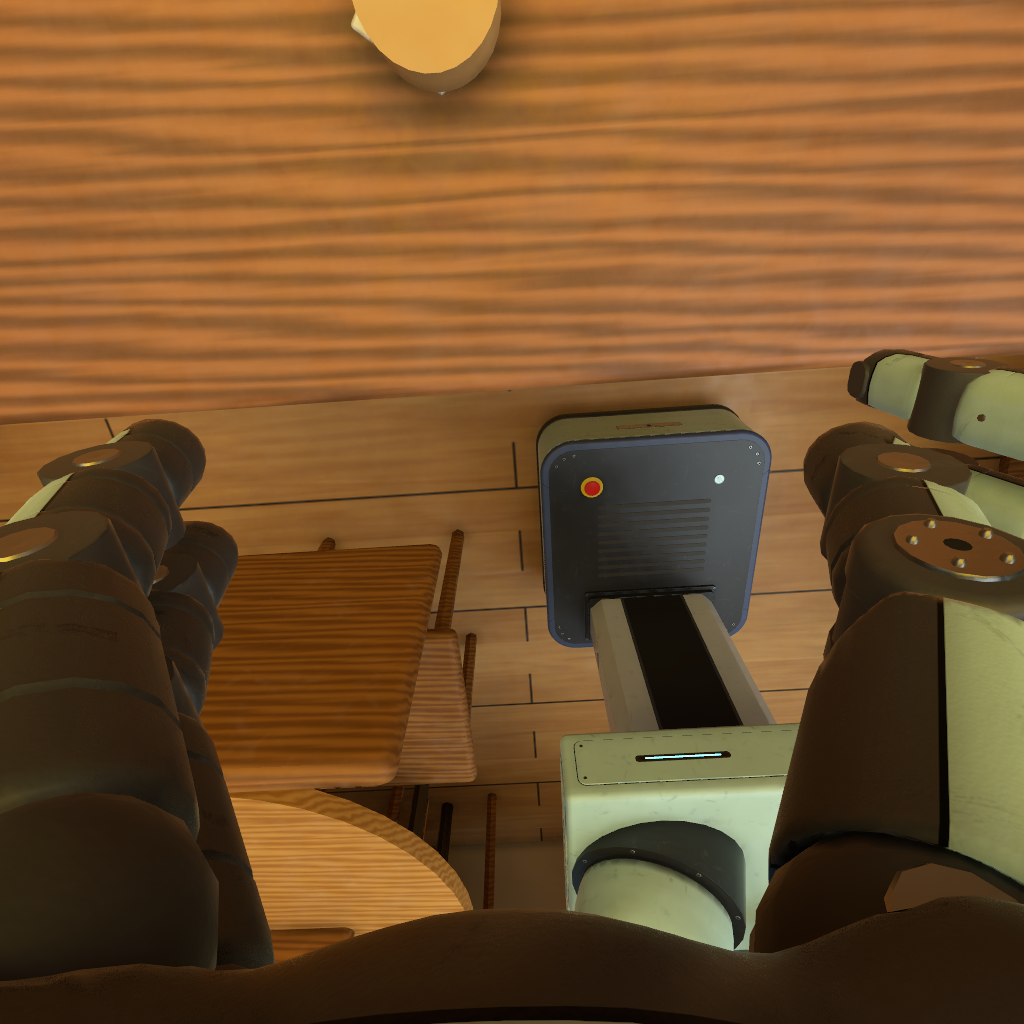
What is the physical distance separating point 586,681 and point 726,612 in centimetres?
60.6

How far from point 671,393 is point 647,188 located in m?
0.93

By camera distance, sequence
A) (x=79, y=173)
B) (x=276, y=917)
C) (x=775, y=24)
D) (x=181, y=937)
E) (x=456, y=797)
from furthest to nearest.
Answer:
1. (x=456, y=797)
2. (x=276, y=917)
3. (x=79, y=173)
4. (x=775, y=24)
5. (x=181, y=937)

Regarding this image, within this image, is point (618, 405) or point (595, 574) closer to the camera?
point (595, 574)

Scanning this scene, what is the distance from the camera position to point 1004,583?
0.258ft

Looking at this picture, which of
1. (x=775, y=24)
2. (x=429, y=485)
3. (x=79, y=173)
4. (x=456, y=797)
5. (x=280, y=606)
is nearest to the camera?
(x=775, y=24)

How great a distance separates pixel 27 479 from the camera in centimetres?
145.9

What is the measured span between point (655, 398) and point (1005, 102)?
0.93 meters

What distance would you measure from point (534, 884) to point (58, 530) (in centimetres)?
236.4

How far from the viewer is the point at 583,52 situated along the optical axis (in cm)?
42.7

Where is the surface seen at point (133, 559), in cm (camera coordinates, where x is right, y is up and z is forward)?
(-6.6, -0.8, 9.7)

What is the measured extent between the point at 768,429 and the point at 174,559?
1.48 m

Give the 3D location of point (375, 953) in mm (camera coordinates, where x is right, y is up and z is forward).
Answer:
(-8, -26, 33)

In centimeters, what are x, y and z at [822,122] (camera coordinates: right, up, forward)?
(25.0, 31.3, 44.8)

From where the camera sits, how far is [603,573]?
4.225 feet

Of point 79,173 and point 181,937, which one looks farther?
point 79,173

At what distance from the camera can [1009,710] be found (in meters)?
0.06

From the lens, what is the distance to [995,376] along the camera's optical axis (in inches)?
6.13

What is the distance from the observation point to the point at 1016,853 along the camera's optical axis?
0.05m

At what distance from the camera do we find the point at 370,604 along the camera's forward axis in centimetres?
83.1

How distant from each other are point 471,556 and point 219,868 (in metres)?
1.50

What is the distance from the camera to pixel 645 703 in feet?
3.32
